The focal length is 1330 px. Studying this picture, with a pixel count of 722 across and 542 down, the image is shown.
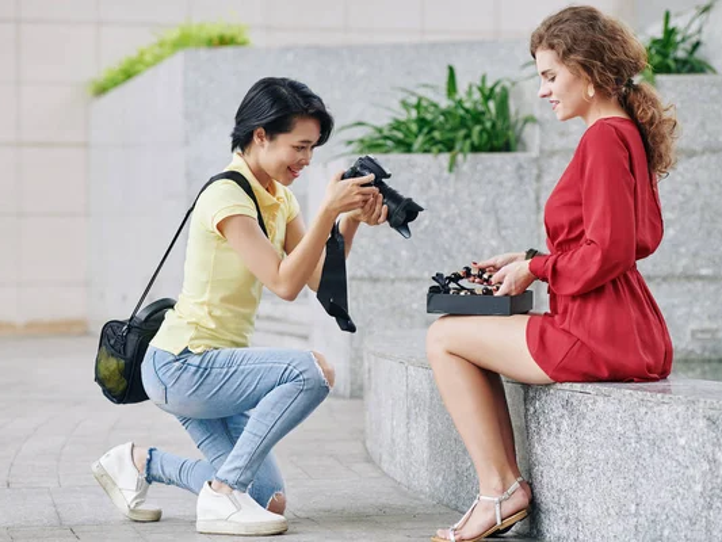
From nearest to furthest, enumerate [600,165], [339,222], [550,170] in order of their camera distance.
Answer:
[600,165], [339,222], [550,170]

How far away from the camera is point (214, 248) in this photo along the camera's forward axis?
435 centimetres

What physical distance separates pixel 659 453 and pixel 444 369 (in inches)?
31.4

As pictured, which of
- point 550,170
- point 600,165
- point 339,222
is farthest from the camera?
point 550,170

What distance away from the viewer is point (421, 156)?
776cm

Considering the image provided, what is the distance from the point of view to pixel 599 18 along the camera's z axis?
12.9 feet

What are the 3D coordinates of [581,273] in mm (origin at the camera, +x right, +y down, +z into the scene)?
(625, 6, 3772)

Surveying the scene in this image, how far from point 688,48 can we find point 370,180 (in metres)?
4.62

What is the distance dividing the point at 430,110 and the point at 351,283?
1.29m

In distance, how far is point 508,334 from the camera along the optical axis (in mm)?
3982

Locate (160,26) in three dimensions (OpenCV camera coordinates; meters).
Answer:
(-2.20, -2.69, 14.67)

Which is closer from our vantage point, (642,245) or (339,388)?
(642,245)

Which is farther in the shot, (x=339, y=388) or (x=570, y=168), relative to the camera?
(x=339, y=388)

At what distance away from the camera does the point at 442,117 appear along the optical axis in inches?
322

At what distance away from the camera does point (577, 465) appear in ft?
12.8

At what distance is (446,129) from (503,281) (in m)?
4.06

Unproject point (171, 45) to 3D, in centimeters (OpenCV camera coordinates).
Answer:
(-178, -212, 1253)

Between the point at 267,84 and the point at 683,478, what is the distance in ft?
6.10

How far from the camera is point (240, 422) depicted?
4612mm

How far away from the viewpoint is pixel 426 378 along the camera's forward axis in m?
5.00

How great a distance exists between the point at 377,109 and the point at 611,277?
747 centimetres

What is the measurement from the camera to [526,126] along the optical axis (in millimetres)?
8026
